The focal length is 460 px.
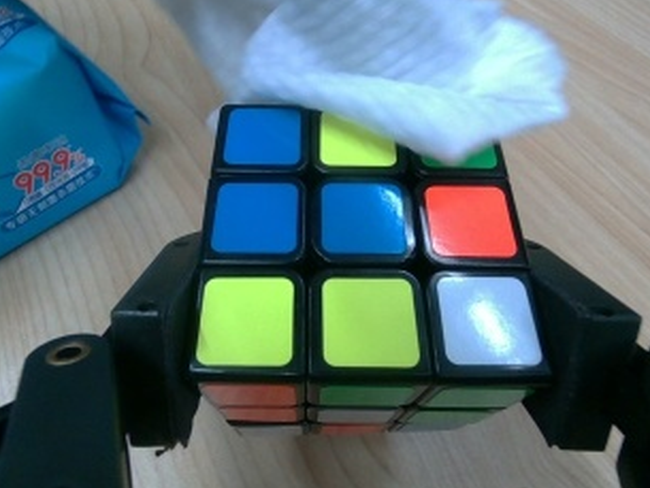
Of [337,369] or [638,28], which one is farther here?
[638,28]

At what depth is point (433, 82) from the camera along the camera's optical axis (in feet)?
0.266

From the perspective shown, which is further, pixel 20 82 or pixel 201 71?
pixel 201 71

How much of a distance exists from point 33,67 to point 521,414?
188 millimetres

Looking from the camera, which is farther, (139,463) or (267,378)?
(139,463)

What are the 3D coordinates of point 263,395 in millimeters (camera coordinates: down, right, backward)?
(22, -9, -68)

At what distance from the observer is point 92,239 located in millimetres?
175

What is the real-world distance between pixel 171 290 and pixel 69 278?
0.124 metres

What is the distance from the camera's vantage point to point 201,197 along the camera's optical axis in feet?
0.628

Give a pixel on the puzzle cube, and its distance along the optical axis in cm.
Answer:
(363, 278), 6.8 cm

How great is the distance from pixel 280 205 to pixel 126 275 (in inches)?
4.56

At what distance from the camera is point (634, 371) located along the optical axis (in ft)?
0.211

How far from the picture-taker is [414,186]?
0.079 m

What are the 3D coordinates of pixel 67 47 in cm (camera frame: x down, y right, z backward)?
(-6.2, -8.2, -14.3)

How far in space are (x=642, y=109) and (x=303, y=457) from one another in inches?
9.71

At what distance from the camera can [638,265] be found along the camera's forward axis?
19.3 centimetres

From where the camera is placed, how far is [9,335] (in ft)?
0.495

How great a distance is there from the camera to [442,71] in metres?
0.082
